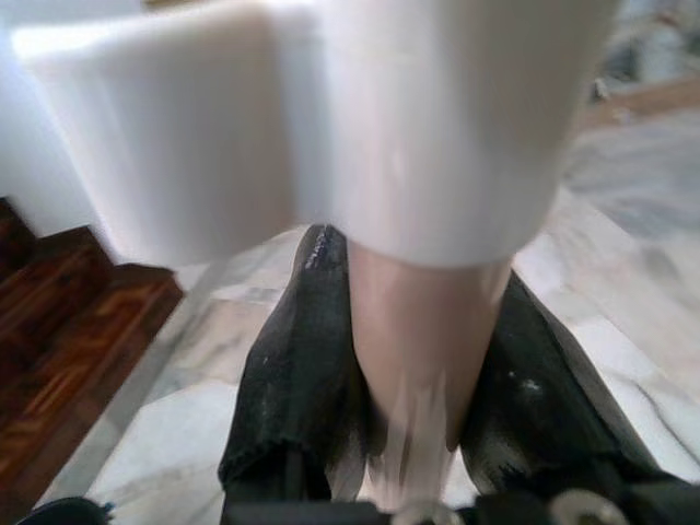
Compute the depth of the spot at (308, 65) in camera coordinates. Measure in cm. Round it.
The range from the camera to the spot at (308, 65) is 6 centimeters.

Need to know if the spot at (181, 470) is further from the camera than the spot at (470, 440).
yes

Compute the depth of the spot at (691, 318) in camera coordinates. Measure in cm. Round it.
In this image, the depth of the spot at (691, 318) is roughly 89 centimeters.

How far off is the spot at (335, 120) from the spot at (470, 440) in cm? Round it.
The spot at (335, 120) lies at a distance from the spot at (470, 440) of about 5 centimeters.

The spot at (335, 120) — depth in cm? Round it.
Along the camera's viewing axis, the spot at (335, 120) is 6 centimeters out.

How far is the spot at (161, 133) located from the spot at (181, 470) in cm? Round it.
The spot at (161, 133) and the spot at (181, 470) are 111 centimeters apart.

